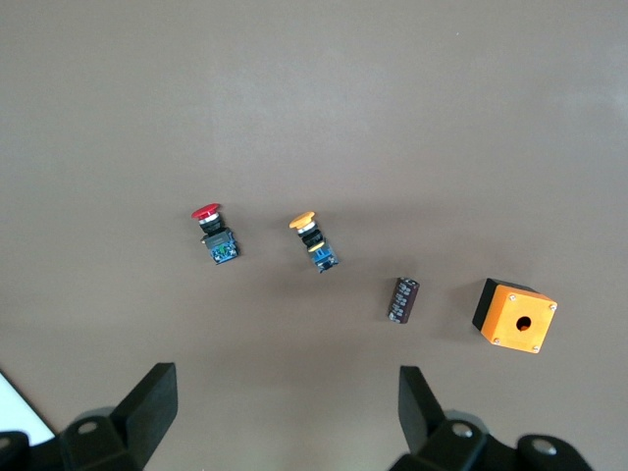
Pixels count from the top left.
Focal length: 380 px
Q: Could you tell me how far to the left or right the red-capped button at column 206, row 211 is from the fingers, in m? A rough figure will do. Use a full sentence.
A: Compared with the fingertips, the red-capped button at column 206, row 211 sits off to the side by 0.13 m to the left.
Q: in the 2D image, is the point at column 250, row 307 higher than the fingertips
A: Yes.
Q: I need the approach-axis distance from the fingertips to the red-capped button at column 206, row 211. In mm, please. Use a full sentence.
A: Ignoring sideways offset, the red-capped button at column 206, row 211 is ahead of the fingertips along the gripper's pointing direction by 348 mm.
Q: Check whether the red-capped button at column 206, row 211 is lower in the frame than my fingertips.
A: No.
